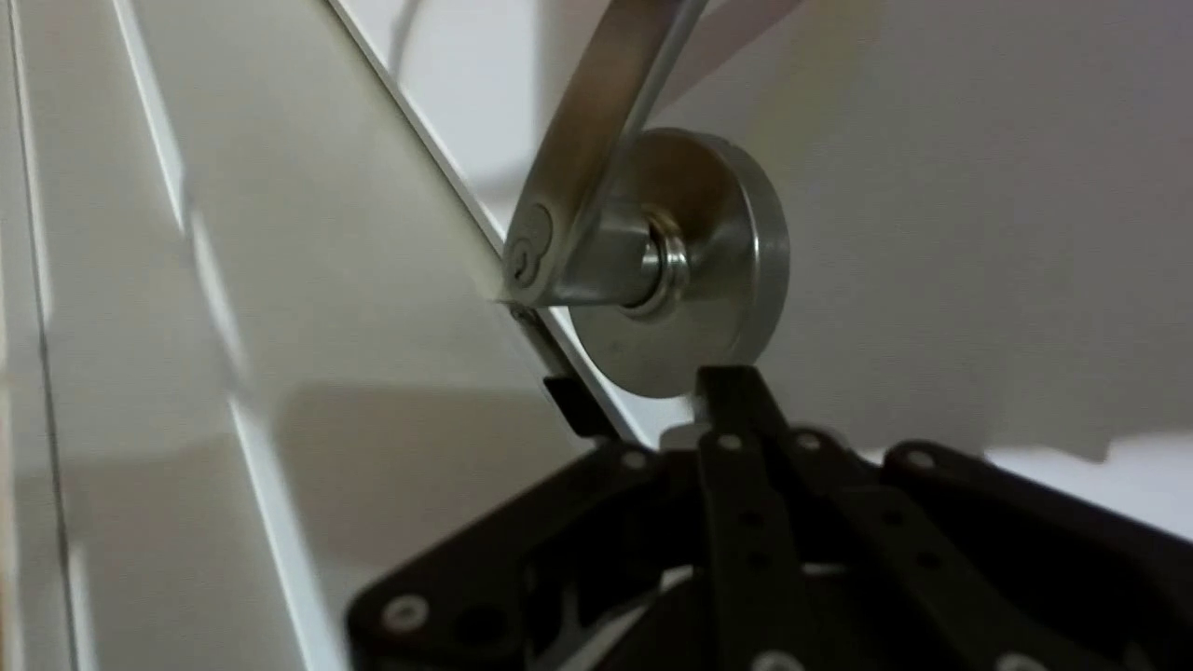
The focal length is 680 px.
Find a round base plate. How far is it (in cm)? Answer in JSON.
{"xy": [697, 269], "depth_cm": 21.1}
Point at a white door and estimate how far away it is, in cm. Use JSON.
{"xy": [932, 279], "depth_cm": 17.6}
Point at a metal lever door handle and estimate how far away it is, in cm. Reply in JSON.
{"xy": [597, 158], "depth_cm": 17.2}
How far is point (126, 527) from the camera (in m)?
0.157
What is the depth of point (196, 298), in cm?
21.5
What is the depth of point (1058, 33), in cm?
15.3
